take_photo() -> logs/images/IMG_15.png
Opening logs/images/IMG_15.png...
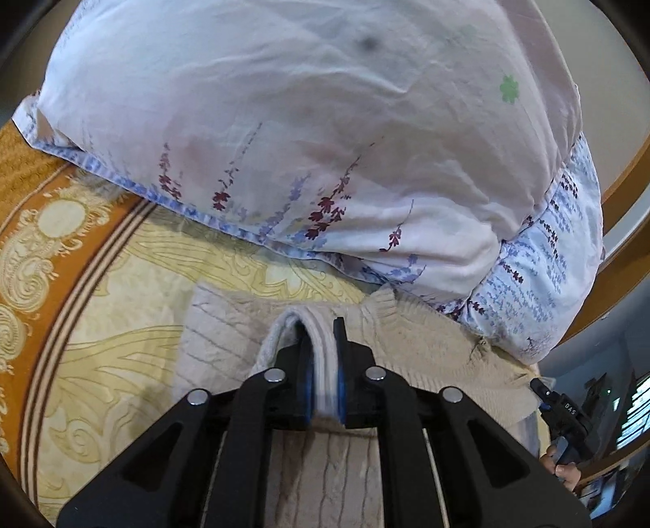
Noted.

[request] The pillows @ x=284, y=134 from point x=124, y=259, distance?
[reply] Approx. 12 cm
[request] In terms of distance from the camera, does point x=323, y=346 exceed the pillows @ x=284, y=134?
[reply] No
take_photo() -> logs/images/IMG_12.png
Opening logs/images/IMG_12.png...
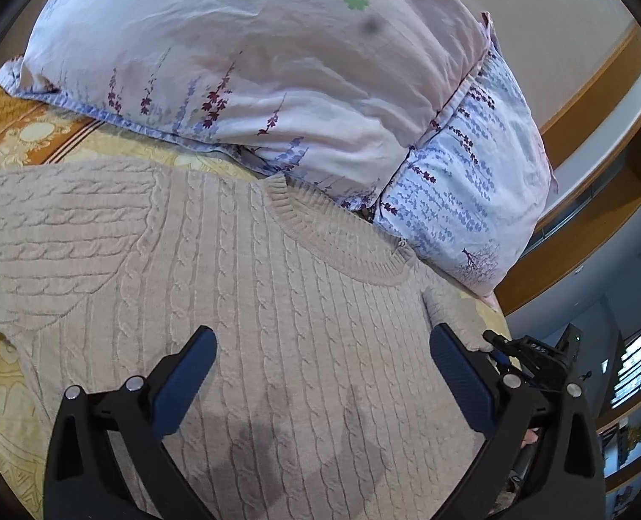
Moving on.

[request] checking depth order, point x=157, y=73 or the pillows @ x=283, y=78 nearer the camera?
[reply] Point x=157, y=73
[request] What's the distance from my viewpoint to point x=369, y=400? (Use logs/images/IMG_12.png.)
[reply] Approx. 18 cm
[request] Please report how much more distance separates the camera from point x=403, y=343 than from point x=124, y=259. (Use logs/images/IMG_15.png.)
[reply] Approx. 9 cm
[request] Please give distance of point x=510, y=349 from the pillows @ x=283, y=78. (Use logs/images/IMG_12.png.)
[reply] Approx. 40 cm
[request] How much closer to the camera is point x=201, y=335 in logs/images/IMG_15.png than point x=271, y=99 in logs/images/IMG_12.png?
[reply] 9 cm
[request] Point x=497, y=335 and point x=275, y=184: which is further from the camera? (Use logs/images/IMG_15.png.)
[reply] Point x=497, y=335
